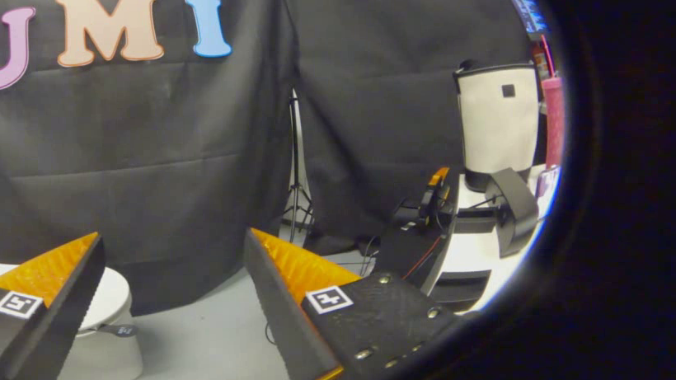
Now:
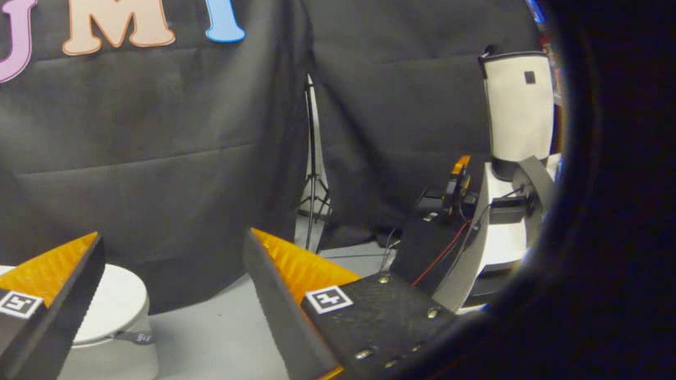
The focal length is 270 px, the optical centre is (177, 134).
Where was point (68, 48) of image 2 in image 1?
[62, 60]
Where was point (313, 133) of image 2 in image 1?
[297, 145]
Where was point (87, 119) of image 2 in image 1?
[79, 128]
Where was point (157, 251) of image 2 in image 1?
[143, 254]
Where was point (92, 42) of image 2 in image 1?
[86, 55]
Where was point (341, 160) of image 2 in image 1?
[324, 171]
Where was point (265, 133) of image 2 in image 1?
[248, 144]
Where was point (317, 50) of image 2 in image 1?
[303, 65]
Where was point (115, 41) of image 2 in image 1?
[107, 54]
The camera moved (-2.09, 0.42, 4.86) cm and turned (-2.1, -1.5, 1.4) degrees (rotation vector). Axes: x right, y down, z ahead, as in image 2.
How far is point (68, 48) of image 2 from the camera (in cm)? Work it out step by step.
Same point in image 1: (62, 60)
Lens distortion: too large to triangulate
Depth by eye ≈ 73.9 cm
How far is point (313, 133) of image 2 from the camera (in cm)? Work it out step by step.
Same point in image 1: (297, 145)
Lens distortion: too large to triangulate
Depth by eye ≈ 100.4 cm
